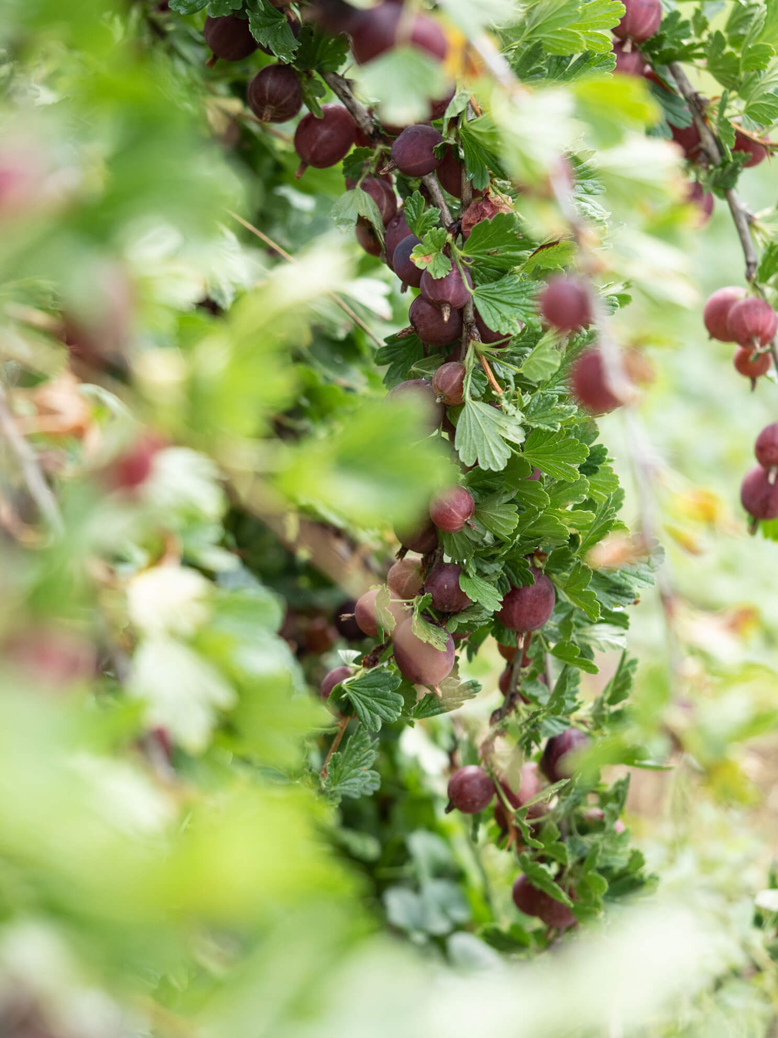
Operator: Can the hand, opened 1.6 in, get around the purple gooseberry @ column 421, row 656? (yes/no)
Robot: yes
Operator: Give me the depth of the purple gooseberry @ column 421, row 656. Tell me briefly.
Robot: The purple gooseberry @ column 421, row 656 sits about 17.2 in away.
